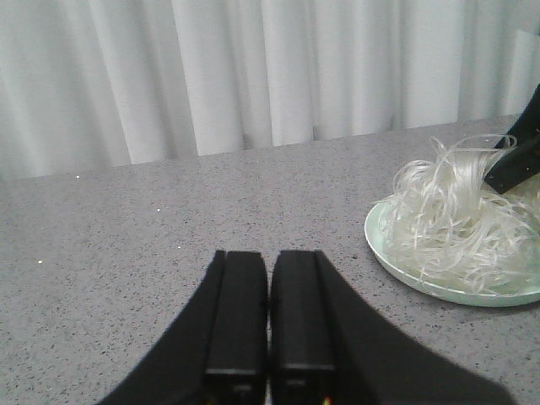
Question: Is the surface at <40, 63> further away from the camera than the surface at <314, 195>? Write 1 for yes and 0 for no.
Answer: 1

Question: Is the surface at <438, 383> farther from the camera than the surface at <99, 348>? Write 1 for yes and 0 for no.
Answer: 0

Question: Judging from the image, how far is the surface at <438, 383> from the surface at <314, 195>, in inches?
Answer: Roughly 18.4 in.

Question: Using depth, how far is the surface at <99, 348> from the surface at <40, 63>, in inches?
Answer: Roughly 19.7 in.

